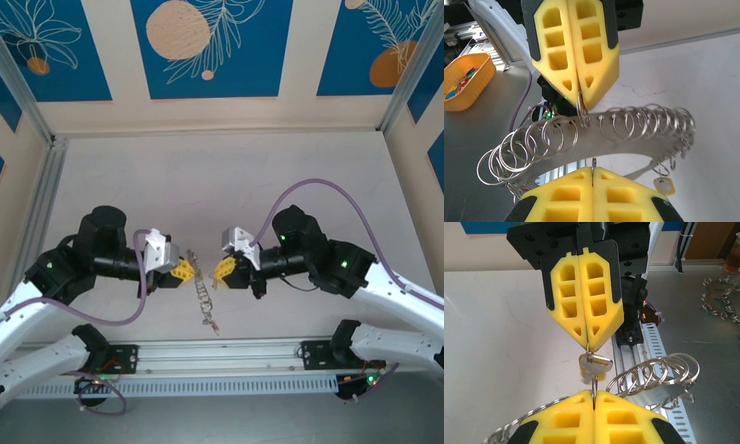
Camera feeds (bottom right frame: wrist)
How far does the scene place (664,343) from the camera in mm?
475

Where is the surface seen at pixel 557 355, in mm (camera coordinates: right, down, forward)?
(-86, 58, 452)

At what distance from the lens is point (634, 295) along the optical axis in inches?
16.28

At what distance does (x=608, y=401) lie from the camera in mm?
81

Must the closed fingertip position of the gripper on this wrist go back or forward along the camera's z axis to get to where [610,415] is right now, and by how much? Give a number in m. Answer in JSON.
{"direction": "back", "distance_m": 0.022}

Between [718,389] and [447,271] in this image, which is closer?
[718,389]

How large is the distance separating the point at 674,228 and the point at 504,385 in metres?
0.73

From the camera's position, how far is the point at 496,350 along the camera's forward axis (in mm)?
465

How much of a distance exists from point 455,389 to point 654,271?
718 mm

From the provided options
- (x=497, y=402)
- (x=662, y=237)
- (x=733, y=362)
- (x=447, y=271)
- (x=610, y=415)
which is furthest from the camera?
(x=447, y=271)

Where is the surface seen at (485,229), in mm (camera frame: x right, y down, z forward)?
(-378, -365, 637)

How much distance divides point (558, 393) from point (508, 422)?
4.26 inches

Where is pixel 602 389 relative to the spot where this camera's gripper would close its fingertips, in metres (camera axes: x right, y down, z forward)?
(0.021, 0.089, 0.301)

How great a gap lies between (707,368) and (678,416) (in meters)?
0.15

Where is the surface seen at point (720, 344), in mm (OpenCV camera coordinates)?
(336, 30, 471)

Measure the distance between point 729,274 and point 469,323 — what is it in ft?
3.01

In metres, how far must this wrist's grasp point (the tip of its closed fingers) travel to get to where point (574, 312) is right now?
0.06

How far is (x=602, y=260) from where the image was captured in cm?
11.3

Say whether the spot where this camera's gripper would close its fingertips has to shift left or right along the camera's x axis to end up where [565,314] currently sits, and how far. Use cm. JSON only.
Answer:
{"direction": "left", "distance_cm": 2.0}

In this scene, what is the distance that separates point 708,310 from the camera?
0.55m

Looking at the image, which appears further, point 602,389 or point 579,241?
point 602,389

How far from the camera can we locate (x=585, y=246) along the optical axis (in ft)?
0.38

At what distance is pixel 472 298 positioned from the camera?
604 mm

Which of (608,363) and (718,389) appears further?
(718,389)

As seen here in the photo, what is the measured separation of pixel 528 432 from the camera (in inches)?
2.34

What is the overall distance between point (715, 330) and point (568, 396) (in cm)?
43.1

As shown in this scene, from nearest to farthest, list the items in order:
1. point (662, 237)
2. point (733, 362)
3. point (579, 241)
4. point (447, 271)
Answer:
point (579, 241), point (733, 362), point (662, 237), point (447, 271)
